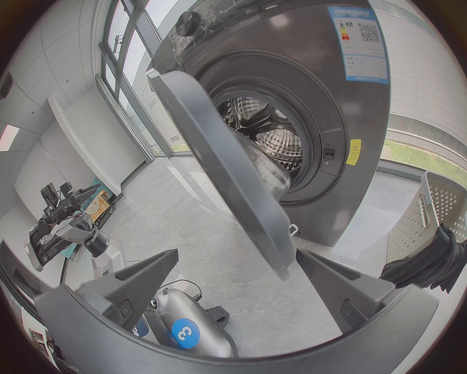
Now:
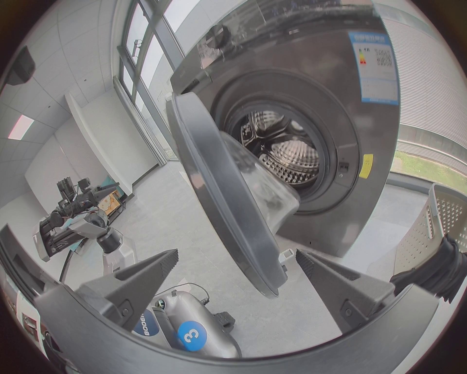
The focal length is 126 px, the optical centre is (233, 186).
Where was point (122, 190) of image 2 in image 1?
[111, 190]
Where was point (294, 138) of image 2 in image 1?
[280, 126]
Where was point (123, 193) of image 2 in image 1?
[112, 193]
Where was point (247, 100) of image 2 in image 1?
[224, 88]
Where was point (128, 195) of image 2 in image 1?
[117, 195]
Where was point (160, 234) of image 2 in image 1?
[151, 233]
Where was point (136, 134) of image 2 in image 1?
[122, 132]
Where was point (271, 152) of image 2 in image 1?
[256, 142]
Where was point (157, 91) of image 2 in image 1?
[141, 87]
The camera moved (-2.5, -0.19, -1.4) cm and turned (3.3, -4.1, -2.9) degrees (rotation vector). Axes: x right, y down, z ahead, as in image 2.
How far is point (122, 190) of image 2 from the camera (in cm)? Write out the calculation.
Same point in image 1: (111, 190)
Lens distortion: too large to triangulate
Depth by eye ~ 231.8 cm
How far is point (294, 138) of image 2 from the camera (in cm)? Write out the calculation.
Same point in image 1: (280, 126)
Lens distortion: too large to triangulate
Depth by eye ~ 52.8 cm
